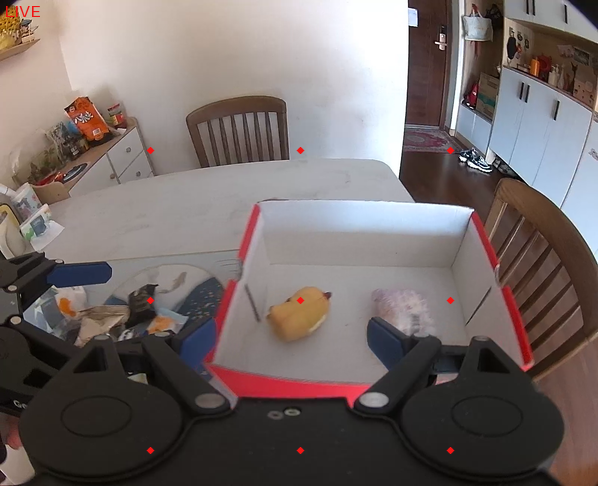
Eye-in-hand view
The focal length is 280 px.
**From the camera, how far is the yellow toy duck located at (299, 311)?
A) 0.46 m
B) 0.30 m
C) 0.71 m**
B

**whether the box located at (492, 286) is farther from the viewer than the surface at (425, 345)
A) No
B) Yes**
B

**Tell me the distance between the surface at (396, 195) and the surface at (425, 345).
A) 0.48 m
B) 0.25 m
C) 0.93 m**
A

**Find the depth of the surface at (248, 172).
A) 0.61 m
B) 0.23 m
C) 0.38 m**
A

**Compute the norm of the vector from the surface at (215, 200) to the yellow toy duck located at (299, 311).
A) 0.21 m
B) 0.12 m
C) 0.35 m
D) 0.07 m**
C

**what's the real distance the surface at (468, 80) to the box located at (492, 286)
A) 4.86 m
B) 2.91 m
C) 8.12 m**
B

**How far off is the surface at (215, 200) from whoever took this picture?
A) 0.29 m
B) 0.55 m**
B

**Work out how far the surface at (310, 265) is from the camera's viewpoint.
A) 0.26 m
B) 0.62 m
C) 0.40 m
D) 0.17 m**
C

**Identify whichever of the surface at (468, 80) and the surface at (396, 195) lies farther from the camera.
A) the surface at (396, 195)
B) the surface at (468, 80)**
B

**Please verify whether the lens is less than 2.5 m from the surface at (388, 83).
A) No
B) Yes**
B

